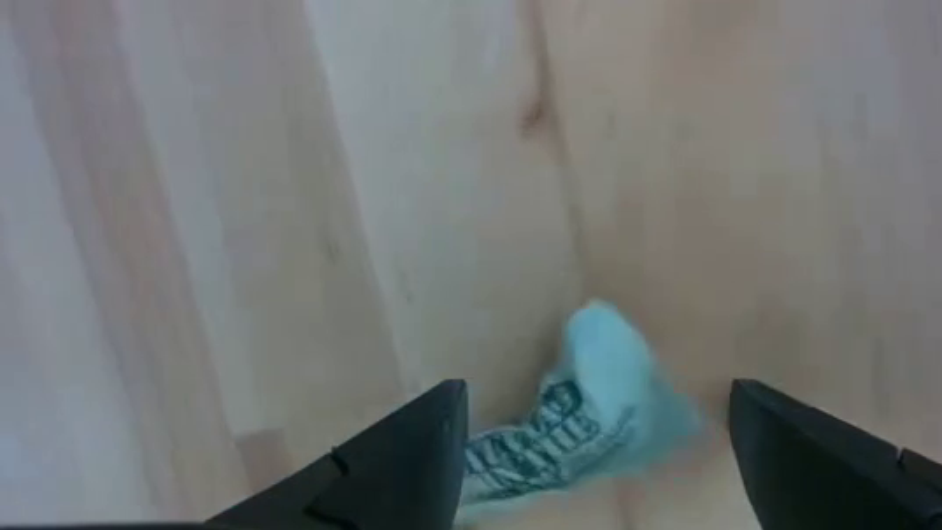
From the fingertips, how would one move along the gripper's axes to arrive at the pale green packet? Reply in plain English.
Go 0.1cm left, 0.1cm down and 0.3cm back.
